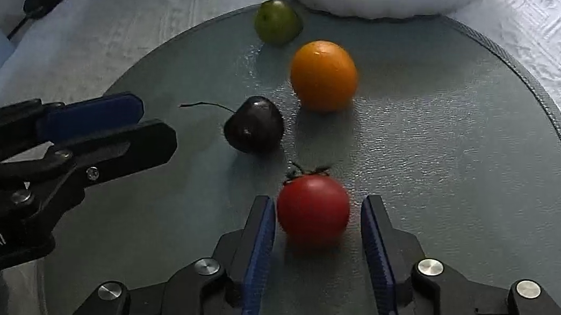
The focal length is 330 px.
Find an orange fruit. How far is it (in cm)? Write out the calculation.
Pixel: (323, 73)
Edge pixels: (324, 41), (324, 111)
Size in pixels = 111 - 41 = 70 px
Physical size: about 3.4 cm
Distance from the camera = focal length * physical size / size in pixels = 330 * 3.4 / 70 = 16.0 cm
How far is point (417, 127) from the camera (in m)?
0.152
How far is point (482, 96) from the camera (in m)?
0.155
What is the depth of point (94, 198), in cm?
15.9
